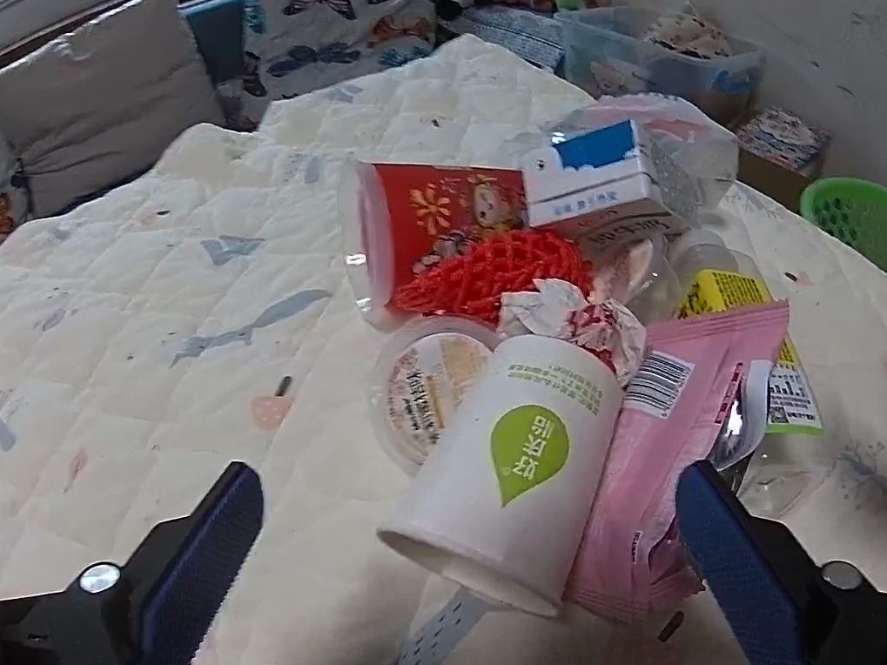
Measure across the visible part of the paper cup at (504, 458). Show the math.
True size ≈ 5.1 cm
Endpoints: (446, 430), (591, 501)
Size in the image = √((591 - 446)² + (501 - 430)²) = 161 px
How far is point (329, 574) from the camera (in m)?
0.20
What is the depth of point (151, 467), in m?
0.23
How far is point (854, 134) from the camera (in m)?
0.88
